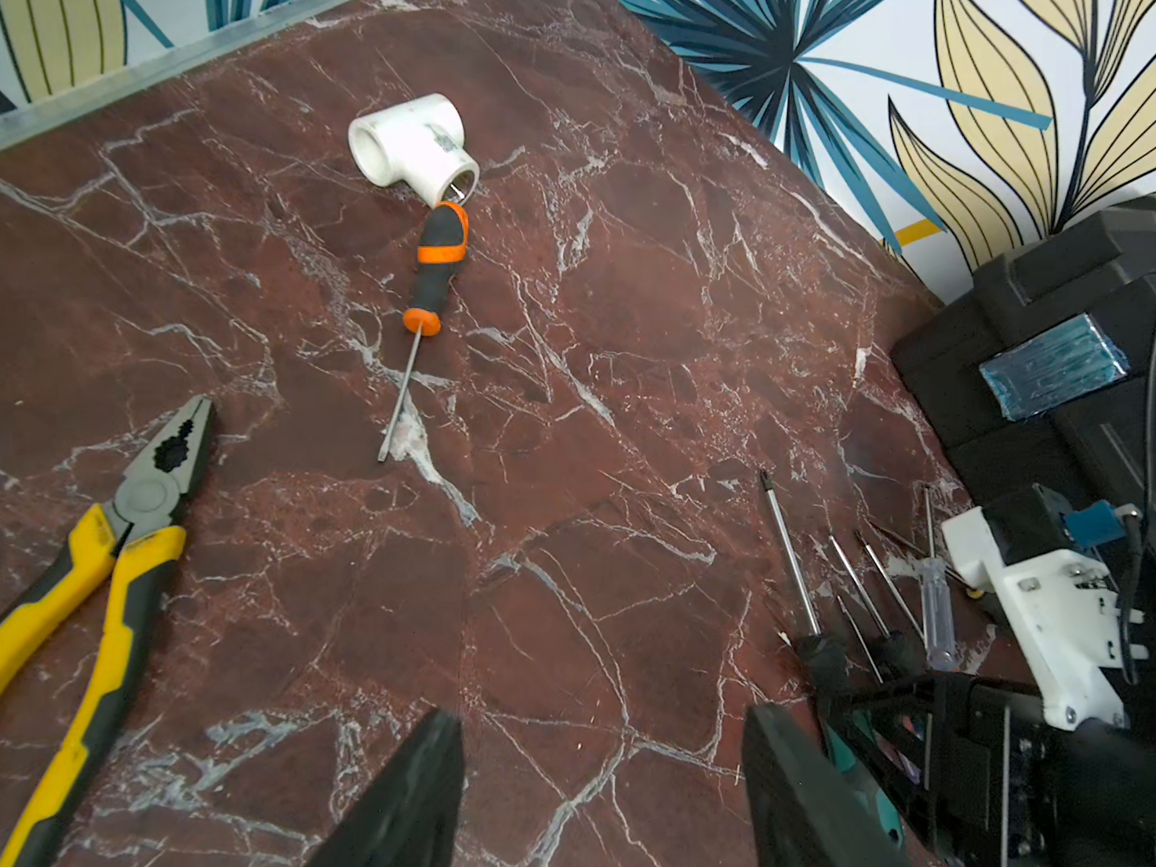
I'm curious how wide the white T-shaped fitting at [402, 140] is. Measure in millimetres. Reply in plain English. -> Side to side, the width of the white T-shaped fitting at [402, 140] is about 61 millimetres.
Quick one: depth of the white T-shaped fitting at [402, 140] (millimetres)? Reply in plain English. -> In camera coordinates, the white T-shaped fitting at [402, 140] has a depth of 304 millimetres.
What's the depth to the orange screwdriver at [444, 235] (millimetres)? Reply in plain English. -> The camera depth at the orange screwdriver at [444, 235] is 302 millimetres.
